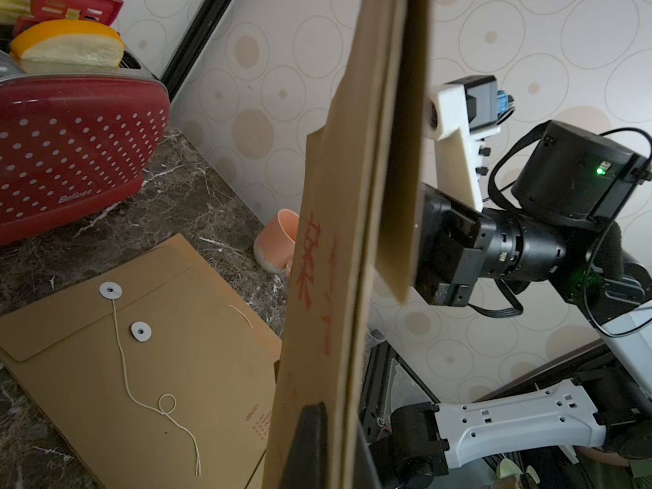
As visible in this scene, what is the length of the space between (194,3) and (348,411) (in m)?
0.799

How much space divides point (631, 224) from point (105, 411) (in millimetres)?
839

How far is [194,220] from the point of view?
595 millimetres

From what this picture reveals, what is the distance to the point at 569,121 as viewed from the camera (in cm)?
58.0

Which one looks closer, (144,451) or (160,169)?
(144,451)

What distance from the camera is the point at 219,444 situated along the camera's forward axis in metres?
0.401

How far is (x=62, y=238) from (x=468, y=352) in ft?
2.579

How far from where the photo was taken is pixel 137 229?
19.63 inches

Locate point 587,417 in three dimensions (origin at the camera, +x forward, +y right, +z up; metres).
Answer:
(0.433, 0.334, -0.205)

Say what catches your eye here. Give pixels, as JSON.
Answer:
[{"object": "bag", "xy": [348, 193]}]

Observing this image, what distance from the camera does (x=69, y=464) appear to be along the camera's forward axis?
305 millimetres

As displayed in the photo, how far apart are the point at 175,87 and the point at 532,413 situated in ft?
2.880

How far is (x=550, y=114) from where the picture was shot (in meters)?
0.585

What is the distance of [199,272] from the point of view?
528 mm

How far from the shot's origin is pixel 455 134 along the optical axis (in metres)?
0.231

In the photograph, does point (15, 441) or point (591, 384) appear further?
point (591, 384)

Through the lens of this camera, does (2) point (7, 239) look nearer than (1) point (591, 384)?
Yes

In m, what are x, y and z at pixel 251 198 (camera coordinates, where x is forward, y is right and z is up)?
(0.813, -0.181, 0.105)
